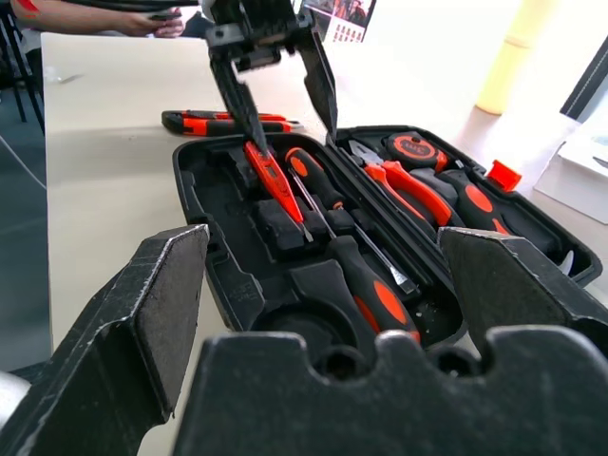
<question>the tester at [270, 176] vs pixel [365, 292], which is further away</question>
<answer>I think the tester at [270, 176].</answer>
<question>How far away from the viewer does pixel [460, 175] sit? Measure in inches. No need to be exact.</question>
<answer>Maybe 14 inches.</answer>
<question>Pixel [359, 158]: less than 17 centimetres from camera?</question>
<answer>no</answer>
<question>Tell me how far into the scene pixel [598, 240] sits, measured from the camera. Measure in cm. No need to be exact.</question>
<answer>It's 38 centimetres away.</answer>
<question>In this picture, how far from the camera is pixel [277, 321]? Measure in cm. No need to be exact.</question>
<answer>I'd estimate 22 centimetres.</answer>
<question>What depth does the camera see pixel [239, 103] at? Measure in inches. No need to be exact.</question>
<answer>Estimated at 11 inches.</answer>
